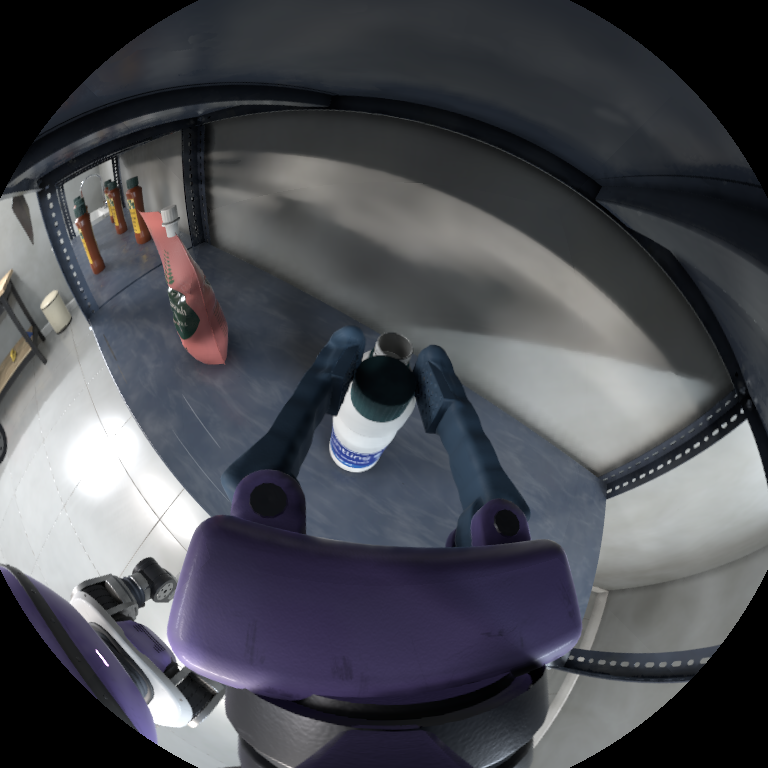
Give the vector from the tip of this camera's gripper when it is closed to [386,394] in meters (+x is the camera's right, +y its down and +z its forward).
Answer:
(-0.001, 0.018, -0.013)

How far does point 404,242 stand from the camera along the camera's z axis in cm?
33.6

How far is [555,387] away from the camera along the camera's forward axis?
359 mm

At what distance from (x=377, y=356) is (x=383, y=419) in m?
0.03

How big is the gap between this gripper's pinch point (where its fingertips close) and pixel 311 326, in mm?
339

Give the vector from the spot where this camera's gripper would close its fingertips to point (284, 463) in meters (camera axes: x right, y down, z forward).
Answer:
(-0.029, 0.034, -0.071)

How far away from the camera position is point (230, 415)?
0.31m

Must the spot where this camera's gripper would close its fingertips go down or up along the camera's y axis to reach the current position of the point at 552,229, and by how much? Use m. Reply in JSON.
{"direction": "up", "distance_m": 0.171}

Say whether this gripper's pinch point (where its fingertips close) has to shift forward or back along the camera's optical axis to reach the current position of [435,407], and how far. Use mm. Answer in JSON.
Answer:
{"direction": "back", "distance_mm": 29}

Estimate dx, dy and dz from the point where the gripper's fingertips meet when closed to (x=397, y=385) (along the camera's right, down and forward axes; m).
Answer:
(0.004, 0.014, -0.008)

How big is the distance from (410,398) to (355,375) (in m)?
0.03

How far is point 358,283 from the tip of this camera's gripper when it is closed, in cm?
34.2

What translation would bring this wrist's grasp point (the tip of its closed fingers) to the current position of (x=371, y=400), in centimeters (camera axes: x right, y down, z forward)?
(-0.8, 2.0, -1.6)

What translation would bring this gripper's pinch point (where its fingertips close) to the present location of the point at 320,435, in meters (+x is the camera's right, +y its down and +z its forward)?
(-0.087, 0.081, 0.194)

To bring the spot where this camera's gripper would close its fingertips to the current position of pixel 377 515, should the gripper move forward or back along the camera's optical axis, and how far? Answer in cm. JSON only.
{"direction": "forward", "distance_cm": 15.2}

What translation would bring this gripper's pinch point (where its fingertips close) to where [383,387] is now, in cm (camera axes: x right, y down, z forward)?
(-0.3, 1.4, -1.1)

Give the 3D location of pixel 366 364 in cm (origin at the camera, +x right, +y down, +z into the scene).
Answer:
(-0.9, -1.0, 13.0)

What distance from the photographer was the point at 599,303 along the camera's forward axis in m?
0.24

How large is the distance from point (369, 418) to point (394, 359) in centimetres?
3.4

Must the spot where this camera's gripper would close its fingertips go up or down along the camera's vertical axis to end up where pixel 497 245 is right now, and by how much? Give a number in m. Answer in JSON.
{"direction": "up", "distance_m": 0.164}
